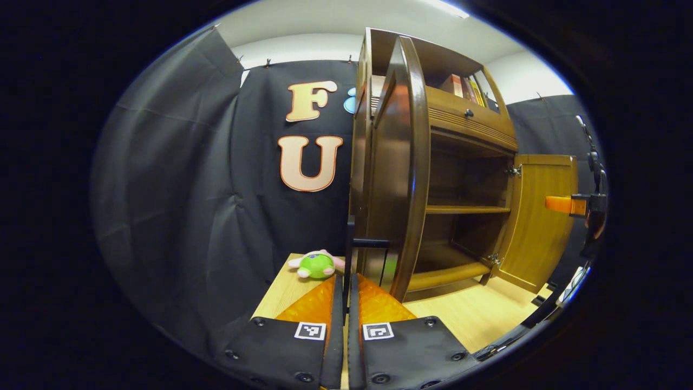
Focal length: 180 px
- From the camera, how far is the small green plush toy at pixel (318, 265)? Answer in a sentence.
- The estimated depth of the small green plush toy at pixel (318, 265) from the camera is 59.6cm.
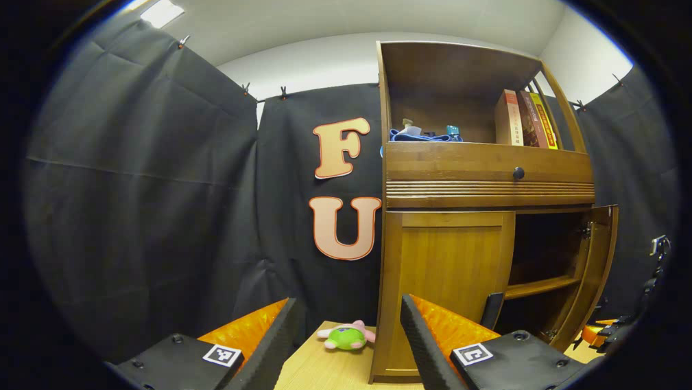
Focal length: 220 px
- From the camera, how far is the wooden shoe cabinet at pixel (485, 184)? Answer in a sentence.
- The estimated depth of the wooden shoe cabinet at pixel (485, 184) from the camera is 36.9cm.
